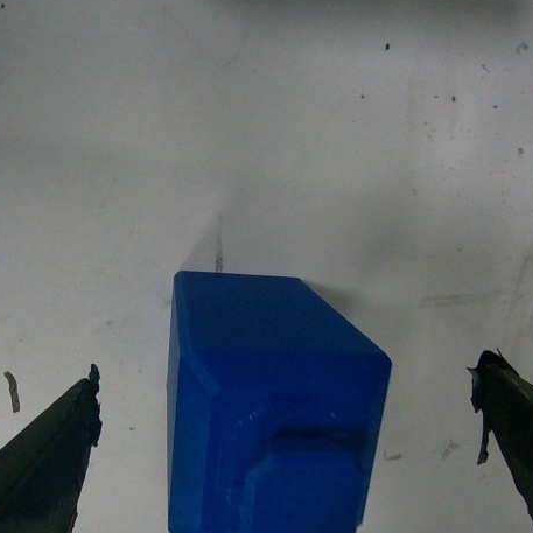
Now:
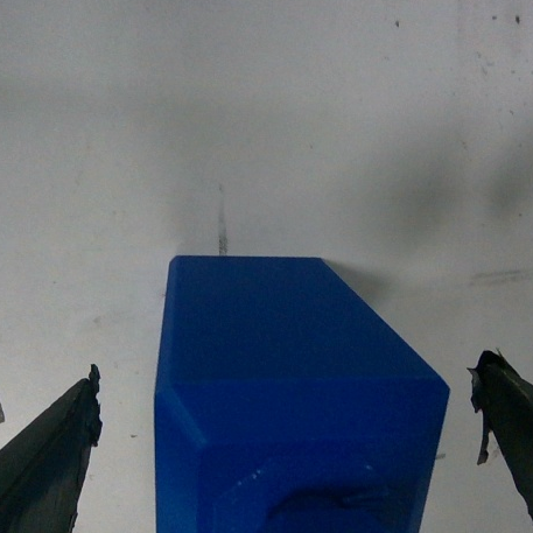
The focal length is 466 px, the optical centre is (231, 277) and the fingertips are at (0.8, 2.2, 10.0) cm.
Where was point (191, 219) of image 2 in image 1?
[194, 242]
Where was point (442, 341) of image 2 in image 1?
[399, 352]
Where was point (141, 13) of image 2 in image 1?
[164, 77]
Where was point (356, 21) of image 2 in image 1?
[331, 93]
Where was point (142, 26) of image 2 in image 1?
[165, 86]
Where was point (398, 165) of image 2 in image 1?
[362, 206]
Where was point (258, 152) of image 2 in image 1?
[250, 190]
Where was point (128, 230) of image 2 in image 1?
[141, 248]
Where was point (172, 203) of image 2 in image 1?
[179, 227]
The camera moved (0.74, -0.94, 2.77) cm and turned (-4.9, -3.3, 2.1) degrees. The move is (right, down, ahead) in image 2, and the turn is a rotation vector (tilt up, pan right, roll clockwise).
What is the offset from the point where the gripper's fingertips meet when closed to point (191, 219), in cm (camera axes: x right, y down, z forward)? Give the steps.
In image 1: (194, 242)
Lens distortion: small
Without the rotation = (194, 242) rotated by (4.9, 3.3, -2.1) degrees = (219, 203)
Shift in x = 219 - 191 = 28 px
Pixels from centre = 219 - 231 = -12 px
Depth = (focal length * move right - pixels from centre * move ahead) / shift = (466 * 0.74 - (-12) * 2.77) / 28 = (344.84 - (-33.24)) / 28 = 378.08 / 28 = 13.5 cm
Right of the camera = (x - centre x) * depth / focal length = (191 - 231) * 13.5 / 466 = -1.2 cm
Down from the camera = (y - centre y) * depth / focal length = (219 - 277) * 13.5 / 466 = -1.7 cm
From the fingertips = (right, down, depth) - fingertips = (-1.2, -1.7, 13.5) - (0.8, 2.2, 10.0) = (-2.0, -3.9, 3.5) cm
Would the fingertips close on that exact spot? no
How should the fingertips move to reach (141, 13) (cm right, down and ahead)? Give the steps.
In image 1: (164, 77)
Lens distortion: small
Without the rotation = (164, 77) rotated by (4.9, 3.3, -2.1) degrees = (181, 32)
Shift in x = 181 - 141 = 40 px
Pixels from centre = 181 - 231 = -50 px
Depth = (focal length * move right - pixels from centre * move ahead) / shift = (466 * 0.74 - (-50) * 2.77) / 40 = (344.84 - (-138.5)) / 40 = 483.34 / 40 = 12.1 cm
Right of the camera = (x - centre x) * depth / focal length = (141 - 231) * 12.1 / 466 = -2.3 cm
Down from the camera = (y - centre y) * depth / focal length = (13 - 277) * 12.1 / 466 = -6.9 cm
From the fingertips = (right, down, depth) - fingertips = (-2.3, -6.9, 12.1) - (0.8, 2.2, 10.0) = (-3.1, -9.1, 2.1) cm
Would the fingertips close on that exact spot? no
